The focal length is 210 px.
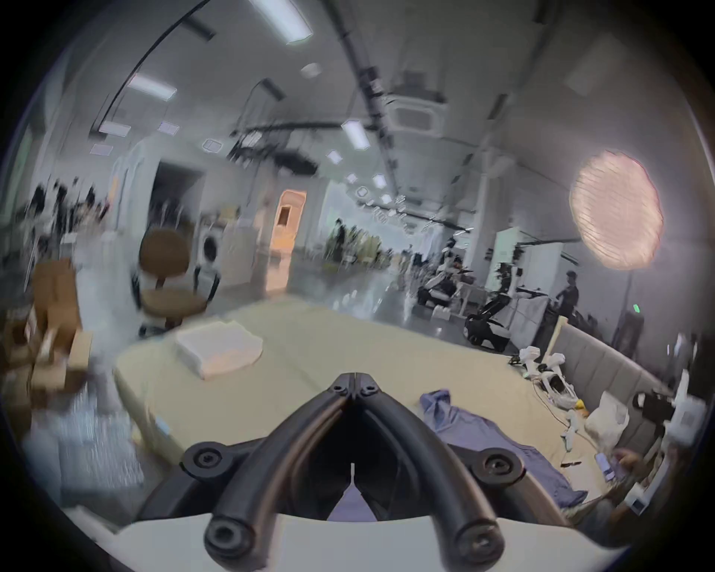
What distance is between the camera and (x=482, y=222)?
538.0 cm

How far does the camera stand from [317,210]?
6871 mm

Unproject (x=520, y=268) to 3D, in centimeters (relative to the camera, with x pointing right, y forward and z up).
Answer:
(215.2, 226.5, 24.5)

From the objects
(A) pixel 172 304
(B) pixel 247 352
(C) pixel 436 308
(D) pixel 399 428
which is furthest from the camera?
(C) pixel 436 308

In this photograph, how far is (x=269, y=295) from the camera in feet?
8.393

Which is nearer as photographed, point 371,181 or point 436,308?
point 436,308

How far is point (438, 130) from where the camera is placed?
2.788 m

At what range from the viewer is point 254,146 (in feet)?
18.224

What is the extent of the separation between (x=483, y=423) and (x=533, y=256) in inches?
140.74

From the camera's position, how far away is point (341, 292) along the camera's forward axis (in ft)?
12.158

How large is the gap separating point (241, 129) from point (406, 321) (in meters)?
7.032

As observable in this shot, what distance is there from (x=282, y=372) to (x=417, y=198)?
25.906 feet

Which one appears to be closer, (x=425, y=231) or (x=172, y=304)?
(x=172, y=304)

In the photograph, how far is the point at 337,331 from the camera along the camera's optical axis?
996mm

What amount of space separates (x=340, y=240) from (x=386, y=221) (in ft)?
5.883

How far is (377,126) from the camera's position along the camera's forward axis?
3759 mm

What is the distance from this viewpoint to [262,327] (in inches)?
32.46

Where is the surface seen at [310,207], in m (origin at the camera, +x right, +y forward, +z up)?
(-1.665, 6.887, 2.737)

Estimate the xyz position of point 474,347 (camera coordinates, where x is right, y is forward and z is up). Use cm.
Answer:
(161.1, 254.9, -83.4)

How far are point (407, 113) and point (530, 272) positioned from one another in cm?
330.3

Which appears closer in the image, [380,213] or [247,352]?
[247,352]

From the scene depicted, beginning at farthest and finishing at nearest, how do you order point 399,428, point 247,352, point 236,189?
point 236,189
point 247,352
point 399,428

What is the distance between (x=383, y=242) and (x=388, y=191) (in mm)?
1948
